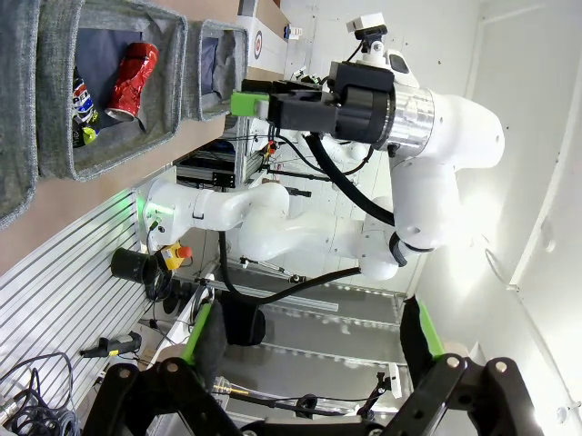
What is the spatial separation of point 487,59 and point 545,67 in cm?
110.7

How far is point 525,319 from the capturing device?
69.40 inches

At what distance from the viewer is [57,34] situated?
0.231 metres

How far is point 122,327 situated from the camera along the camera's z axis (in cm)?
82.3

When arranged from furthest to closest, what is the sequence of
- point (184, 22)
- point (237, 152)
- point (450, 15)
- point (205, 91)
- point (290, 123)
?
point (450, 15) > point (237, 152) > point (205, 91) > point (184, 22) > point (290, 123)

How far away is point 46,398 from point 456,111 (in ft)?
2.894

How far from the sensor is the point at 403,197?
0.411 meters

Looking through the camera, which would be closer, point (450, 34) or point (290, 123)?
point (290, 123)

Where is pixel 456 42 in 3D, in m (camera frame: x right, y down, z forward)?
(1.790, -2.001, 2.944)

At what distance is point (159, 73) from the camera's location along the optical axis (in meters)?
0.505

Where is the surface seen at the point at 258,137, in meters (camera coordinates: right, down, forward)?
(-0.221, -0.537, 2.010)

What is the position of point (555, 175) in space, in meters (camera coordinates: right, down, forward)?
(1.703, -0.310, 1.651)

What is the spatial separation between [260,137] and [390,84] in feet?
5.786

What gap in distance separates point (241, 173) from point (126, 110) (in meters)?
1.604

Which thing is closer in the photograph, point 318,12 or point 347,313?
point 318,12

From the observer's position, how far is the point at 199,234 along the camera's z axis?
3076 millimetres

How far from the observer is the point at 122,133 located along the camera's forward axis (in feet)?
1.597

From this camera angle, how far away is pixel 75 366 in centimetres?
59.9

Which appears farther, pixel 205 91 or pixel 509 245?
pixel 509 245

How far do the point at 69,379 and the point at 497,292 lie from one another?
271.5 cm

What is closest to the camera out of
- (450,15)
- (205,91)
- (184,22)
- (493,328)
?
(184,22)

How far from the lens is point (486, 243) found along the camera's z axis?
2.556 meters

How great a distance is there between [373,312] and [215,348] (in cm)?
404.8
